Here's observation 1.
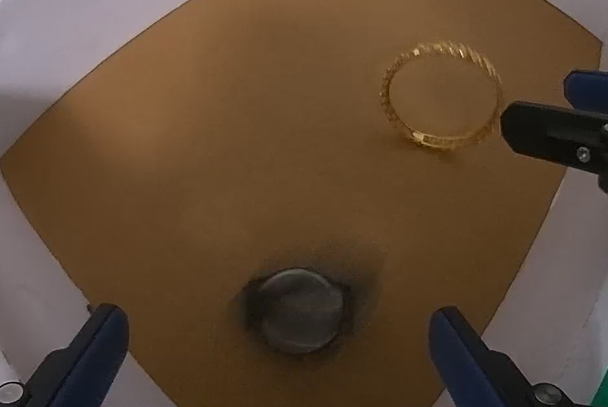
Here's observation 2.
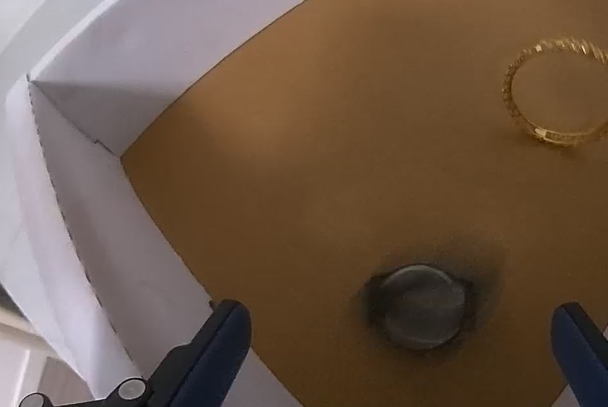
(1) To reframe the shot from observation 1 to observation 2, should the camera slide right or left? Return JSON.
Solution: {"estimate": "left"}
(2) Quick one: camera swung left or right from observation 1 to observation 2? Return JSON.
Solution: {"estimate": "left"}
